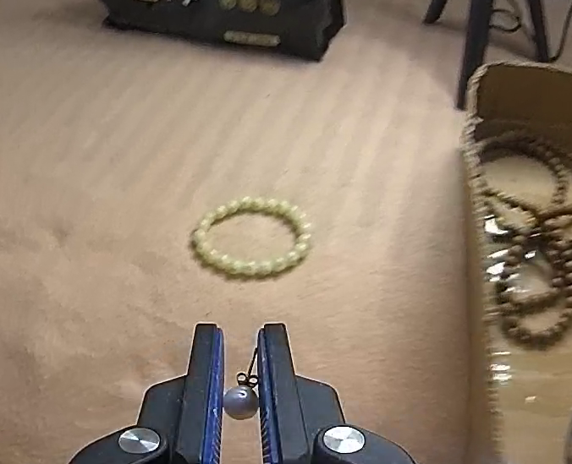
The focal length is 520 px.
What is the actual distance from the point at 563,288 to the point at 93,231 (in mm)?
265

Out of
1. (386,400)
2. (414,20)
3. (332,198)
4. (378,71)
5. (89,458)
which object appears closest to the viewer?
(89,458)

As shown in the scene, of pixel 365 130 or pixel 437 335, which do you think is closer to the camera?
pixel 437 335

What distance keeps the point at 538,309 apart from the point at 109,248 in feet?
0.772

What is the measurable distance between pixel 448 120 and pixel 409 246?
0.123 m

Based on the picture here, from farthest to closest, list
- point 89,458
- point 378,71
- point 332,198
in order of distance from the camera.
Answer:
point 378,71, point 332,198, point 89,458

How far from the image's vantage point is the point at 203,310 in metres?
0.256

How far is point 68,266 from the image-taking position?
10.89 inches

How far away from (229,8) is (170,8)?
62mm

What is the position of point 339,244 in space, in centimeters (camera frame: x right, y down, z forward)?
(2.9, 0.7, 28.2)

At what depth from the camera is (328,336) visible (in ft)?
0.804

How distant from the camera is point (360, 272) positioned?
0.269 meters

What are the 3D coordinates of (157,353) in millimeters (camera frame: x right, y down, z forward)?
(-61, 59, 241)

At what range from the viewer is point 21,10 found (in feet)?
1.666

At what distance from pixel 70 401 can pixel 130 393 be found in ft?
0.100

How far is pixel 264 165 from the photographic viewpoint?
12.77 inches

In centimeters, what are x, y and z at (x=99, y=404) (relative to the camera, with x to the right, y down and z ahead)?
(-8.6, 8.2, 22.4)

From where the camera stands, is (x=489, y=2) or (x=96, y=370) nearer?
(x=96, y=370)

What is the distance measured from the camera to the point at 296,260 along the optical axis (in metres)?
0.273

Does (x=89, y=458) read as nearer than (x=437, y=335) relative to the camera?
Yes

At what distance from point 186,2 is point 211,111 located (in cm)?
12.3

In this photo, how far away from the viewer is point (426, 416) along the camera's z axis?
21.7 cm

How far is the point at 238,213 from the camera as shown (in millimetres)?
299
